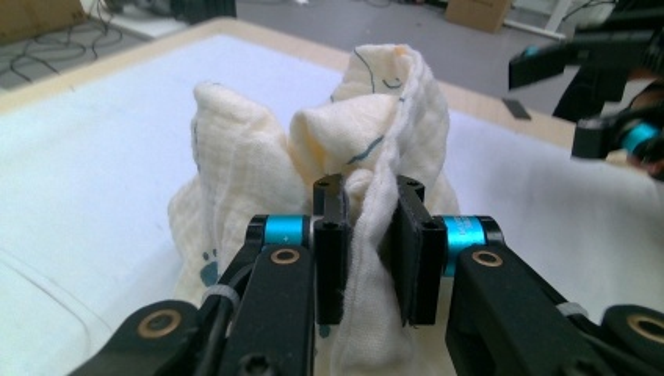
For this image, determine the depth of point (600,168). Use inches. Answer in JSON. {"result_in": 12.2}
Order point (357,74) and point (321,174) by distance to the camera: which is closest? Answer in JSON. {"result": "point (321,174)"}
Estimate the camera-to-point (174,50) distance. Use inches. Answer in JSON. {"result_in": 15.3}
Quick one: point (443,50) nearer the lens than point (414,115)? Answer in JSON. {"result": false}
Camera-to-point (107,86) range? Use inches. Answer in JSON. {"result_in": 12.6}
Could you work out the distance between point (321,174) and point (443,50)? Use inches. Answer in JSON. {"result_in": 95.0}
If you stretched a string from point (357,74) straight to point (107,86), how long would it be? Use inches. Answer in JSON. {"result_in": 10.9}
